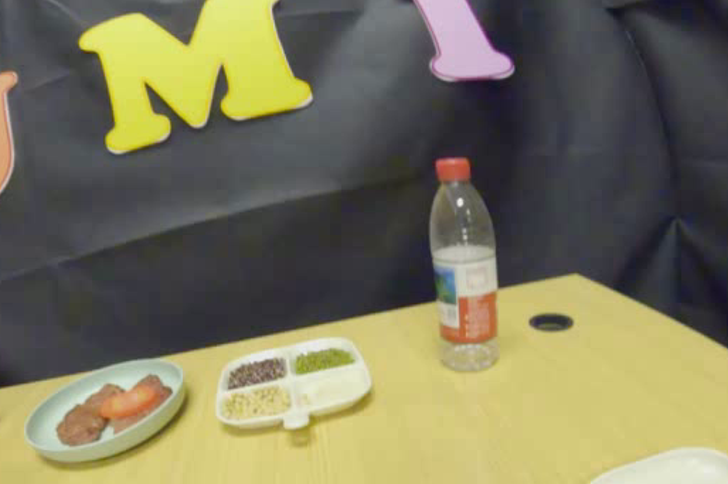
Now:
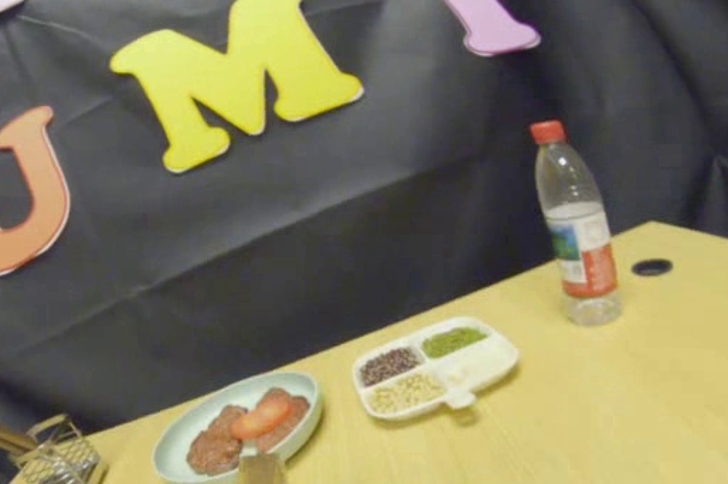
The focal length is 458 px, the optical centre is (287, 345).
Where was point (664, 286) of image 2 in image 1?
[553, 345]
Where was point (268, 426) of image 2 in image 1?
[131, 410]
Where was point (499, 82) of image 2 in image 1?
[457, 109]
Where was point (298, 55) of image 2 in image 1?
[257, 55]
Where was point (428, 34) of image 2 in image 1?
[396, 51]
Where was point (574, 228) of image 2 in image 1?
[455, 272]
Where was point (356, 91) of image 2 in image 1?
[304, 98]
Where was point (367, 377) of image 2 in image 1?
[233, 380]
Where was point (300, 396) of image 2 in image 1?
[169, 388]
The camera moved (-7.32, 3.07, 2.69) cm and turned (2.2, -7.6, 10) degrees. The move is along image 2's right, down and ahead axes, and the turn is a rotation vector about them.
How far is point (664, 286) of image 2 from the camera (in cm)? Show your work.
In image 1: (553, 345)
Lens distortion: too large to triangulate
Estimated depth ≈ 39.6 cm
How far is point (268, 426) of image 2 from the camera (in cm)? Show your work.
In image 1: (131, 410)
Lens distortion: too large to triangulate
Estimated depth ≈ 46.6 cm
